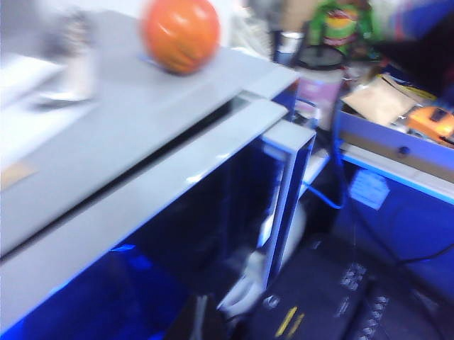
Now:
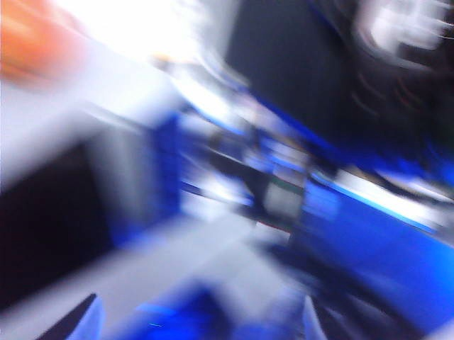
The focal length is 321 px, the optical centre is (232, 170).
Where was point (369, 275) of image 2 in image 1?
[425, 265]
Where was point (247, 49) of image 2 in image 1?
moved
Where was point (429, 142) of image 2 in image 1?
moved
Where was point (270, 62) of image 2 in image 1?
moved
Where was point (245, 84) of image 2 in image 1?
moved
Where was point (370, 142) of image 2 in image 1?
moved
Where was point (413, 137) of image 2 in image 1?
moved
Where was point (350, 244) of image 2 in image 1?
[406, 235]
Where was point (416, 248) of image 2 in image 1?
out of view
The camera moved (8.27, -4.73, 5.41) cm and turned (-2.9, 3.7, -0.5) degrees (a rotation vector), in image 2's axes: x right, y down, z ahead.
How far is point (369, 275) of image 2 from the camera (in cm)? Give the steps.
Match in image 1: (425, 265)
Lens distortion: small
Corrected for the turn = (425, 265) rotated by (2.9, -3.7, 0.5) degrees = (395, 246)
Shift in y = 246 - 275 = -29 px
Pixels from centre = 246 - 170 = 76 px
Depth = (focal length * move down - pixels from centre * move ahead) / shift = (321 * (-4.73) - 76 * 5.41) / (-29) = (-1518.33 - 411.16) / (-29) = -1929.49 / (-29) = 66.5 cm
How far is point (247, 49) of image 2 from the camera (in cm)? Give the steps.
Match in image 1: it moved, so can't triangulate
Estimated depth ~ 12.8 cm
